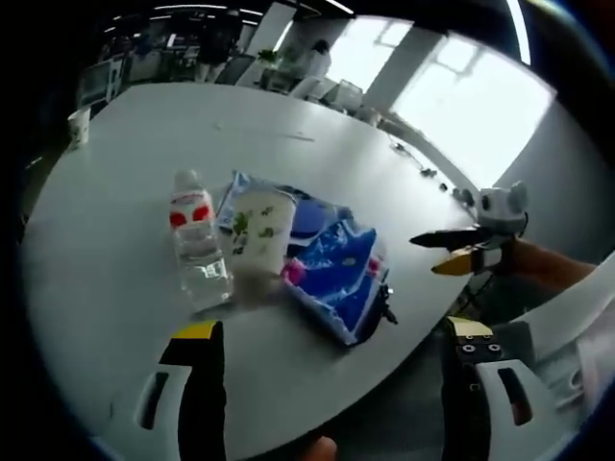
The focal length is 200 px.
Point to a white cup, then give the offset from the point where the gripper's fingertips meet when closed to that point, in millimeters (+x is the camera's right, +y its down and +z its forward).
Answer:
[258, 230], offset (-61, -56, 57)

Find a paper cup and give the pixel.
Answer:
(79, 124)

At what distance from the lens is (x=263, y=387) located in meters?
0.143

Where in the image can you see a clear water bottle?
(197, 240)

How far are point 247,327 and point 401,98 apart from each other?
122.86 inches

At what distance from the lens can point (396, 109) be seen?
2383 millimetres

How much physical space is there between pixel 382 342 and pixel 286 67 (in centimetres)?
349.9

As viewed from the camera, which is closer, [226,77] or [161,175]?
[161,175]

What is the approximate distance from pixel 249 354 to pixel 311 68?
4.718 meters

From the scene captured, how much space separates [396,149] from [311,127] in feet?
2.232

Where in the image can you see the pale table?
[115, 269]

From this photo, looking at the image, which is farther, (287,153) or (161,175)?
(287,153)

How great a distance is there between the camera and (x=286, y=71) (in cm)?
231.7

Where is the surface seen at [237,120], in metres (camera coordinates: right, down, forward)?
(-0.248, -0.323, 0.459)

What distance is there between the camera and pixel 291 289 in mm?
188

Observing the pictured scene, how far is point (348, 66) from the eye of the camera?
9.294ft

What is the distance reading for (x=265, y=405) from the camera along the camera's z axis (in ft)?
0.429

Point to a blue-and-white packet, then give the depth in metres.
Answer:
(341, 269), 0.226 metres

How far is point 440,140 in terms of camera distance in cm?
204.1

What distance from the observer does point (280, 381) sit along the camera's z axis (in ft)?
0.504

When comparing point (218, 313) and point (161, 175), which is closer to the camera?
point (218, 313)

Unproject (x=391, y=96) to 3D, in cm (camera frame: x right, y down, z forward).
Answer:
(93.4, -204.3, 234.5)
